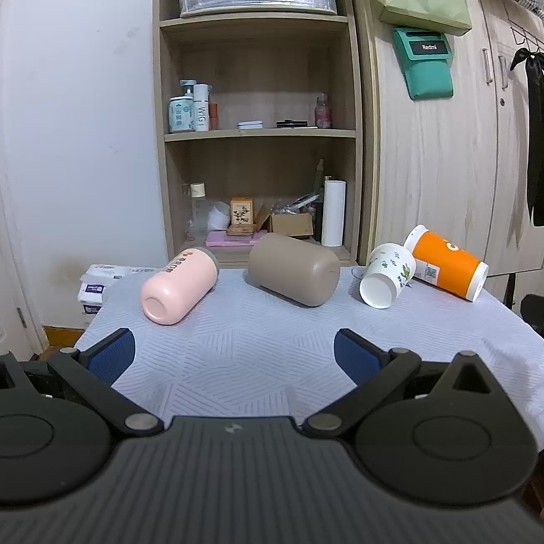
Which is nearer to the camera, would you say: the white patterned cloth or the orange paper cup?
the white patterned cloth
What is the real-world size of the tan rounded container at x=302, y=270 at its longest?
0.110 meters
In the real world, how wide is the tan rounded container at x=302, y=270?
0.066 meters
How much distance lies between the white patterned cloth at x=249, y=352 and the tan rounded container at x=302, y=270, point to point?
0.109 meters
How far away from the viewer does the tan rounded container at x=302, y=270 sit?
0.336 meters
